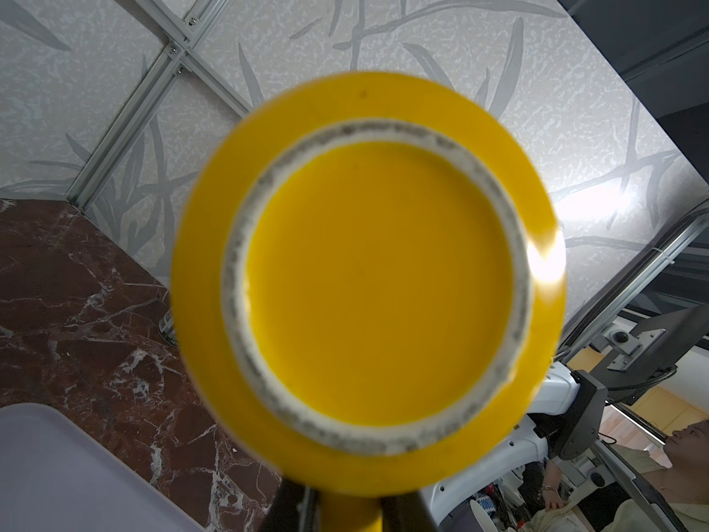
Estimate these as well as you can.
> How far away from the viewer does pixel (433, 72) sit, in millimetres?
629 millimetres
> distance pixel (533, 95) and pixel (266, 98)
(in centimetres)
57 centimetres
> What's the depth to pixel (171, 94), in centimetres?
62 centimetres
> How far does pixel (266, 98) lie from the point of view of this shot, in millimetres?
635 millimetres
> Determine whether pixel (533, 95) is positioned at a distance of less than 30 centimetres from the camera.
no
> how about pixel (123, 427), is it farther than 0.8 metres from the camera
no
